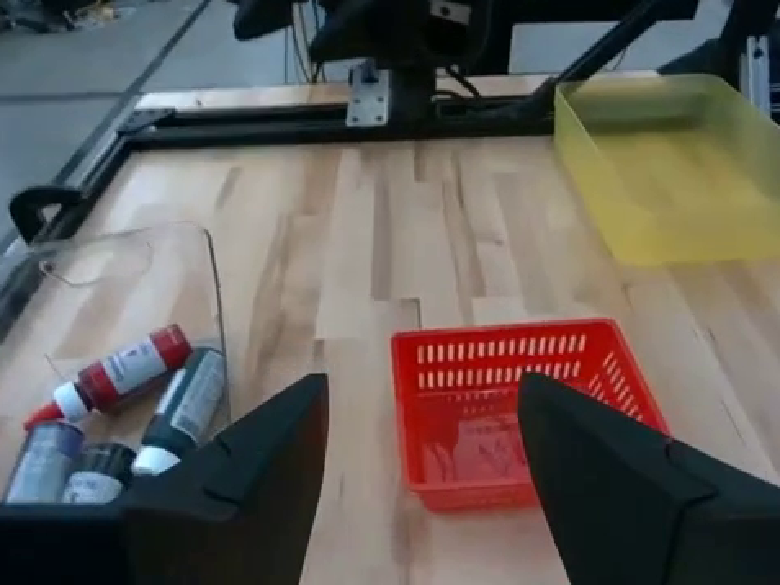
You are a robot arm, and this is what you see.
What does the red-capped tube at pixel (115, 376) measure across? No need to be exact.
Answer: 3cm
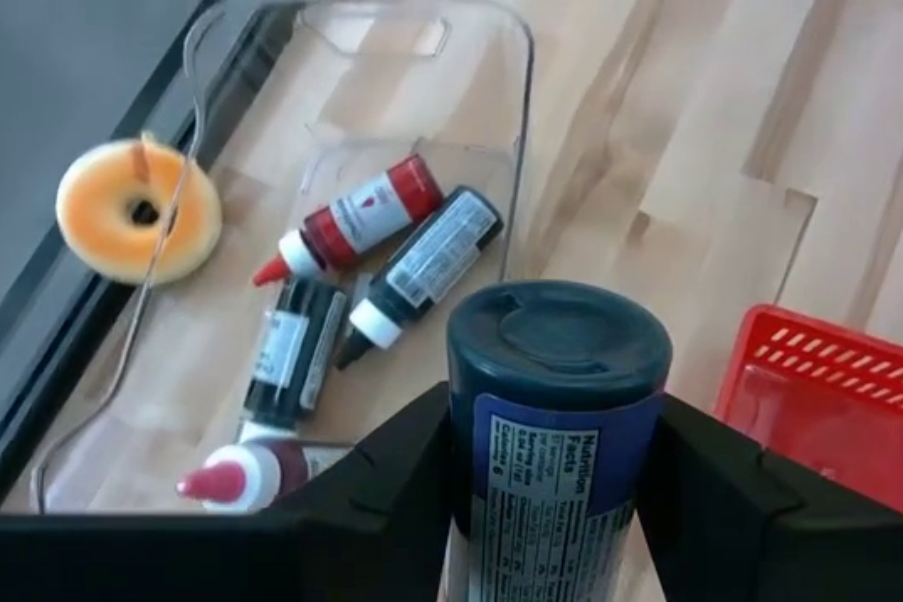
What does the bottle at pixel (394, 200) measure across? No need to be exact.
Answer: 3cm
